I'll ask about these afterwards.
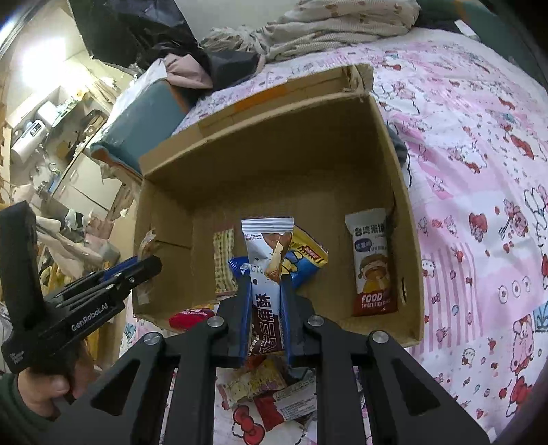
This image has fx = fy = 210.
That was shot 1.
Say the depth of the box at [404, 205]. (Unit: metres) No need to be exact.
0.11 m.
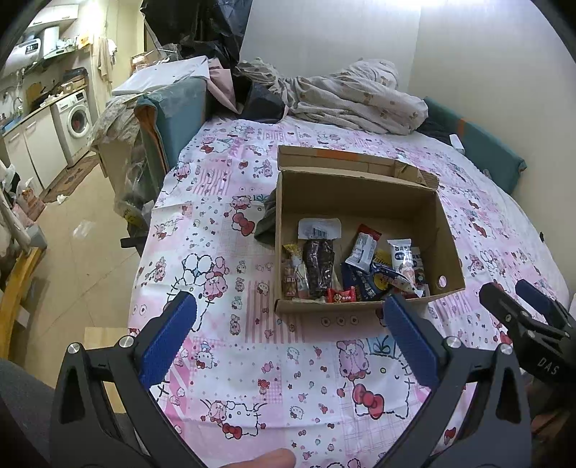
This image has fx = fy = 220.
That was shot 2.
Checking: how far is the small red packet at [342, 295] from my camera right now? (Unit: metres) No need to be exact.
0.29 m.
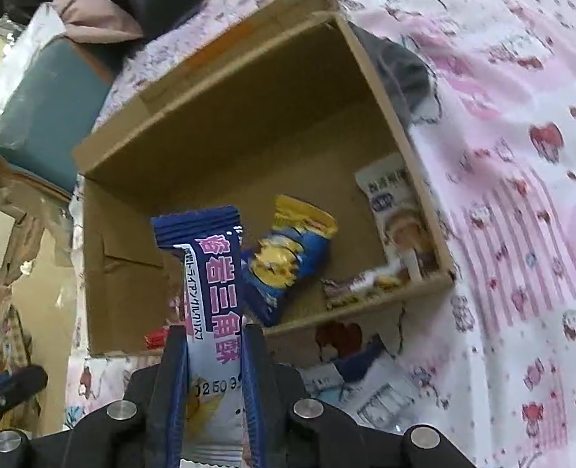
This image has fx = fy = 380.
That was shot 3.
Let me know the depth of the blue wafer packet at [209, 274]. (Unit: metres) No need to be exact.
0.12 m.
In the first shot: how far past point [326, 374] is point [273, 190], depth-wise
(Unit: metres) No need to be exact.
0.21 m.
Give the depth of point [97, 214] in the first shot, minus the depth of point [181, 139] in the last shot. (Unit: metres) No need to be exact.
1.55 m.
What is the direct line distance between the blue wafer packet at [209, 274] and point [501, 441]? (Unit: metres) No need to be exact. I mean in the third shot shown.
0.21 m.
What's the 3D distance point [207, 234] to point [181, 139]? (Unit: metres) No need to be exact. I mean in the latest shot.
0.23 m.
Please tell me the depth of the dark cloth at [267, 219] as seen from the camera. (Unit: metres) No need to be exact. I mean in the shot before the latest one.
0.38 m.
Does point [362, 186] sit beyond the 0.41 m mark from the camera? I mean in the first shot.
No.
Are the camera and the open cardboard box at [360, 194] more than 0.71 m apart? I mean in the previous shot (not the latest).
No.
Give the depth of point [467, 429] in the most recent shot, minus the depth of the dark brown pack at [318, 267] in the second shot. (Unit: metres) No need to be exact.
-0.13 m.
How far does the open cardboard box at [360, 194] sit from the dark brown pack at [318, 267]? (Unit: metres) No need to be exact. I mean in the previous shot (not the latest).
0.14 m.
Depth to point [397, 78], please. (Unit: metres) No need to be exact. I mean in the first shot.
0.30 m.
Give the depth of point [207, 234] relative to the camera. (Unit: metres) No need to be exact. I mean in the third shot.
0.12 m.
